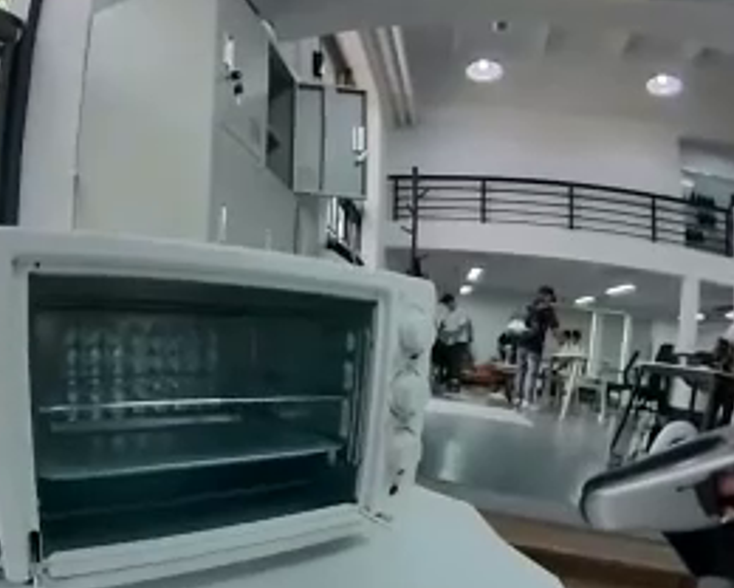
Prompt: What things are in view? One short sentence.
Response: There is a toaster oven, cabinets, a balcony railing, ceiling lights, tables and some people.

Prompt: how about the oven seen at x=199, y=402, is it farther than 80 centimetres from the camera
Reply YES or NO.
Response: NO.

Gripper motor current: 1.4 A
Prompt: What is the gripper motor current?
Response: It is 1.4 A.

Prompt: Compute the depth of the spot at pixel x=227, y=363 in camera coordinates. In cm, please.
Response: 56.3 centimetres.

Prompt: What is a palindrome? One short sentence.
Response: A palindrome is a word or phrase that reads the same forwards and backwards.

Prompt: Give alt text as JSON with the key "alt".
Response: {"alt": "A white toaster oven in a large room with a balcony and people in the background"}

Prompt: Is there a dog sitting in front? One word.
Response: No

